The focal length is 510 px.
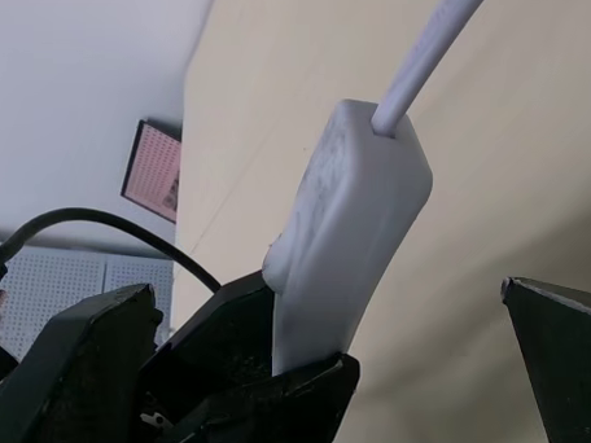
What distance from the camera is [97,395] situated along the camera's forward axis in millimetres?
71

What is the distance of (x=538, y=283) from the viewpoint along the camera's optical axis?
9.7 centimetres

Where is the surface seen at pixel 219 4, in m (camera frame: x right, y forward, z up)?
(-0.096, 0.654, 0.272)

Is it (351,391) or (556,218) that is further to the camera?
(556,218)

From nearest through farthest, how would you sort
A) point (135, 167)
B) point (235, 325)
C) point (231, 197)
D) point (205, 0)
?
point (235, 325), point (231, 197), point (205, 0), point (135, 167)

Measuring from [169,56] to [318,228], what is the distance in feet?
2.41

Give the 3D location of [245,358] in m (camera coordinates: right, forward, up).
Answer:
(-0.013, 0.129, -0.035)

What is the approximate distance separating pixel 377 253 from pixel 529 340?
0.03 meters

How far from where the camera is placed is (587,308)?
0.08 metres

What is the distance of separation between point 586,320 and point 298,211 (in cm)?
4.9

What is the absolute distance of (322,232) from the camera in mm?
83

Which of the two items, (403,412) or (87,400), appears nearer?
(87,400)

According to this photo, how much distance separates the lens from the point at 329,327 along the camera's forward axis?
0.310ft

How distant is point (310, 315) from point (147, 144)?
0.84m

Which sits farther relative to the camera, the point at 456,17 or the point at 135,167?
the point at 135,167

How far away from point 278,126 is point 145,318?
1.068ft

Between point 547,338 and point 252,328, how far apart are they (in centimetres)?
6.5

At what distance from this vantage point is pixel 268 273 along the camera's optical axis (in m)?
0.10

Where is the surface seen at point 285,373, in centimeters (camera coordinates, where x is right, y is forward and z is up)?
(-0.2, 9.7, -2.9)

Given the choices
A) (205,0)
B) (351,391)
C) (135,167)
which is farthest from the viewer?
(135,167)

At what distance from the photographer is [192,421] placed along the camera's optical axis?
0.10m

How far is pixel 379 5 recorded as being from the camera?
29.0 cm

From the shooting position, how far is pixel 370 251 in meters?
0.08
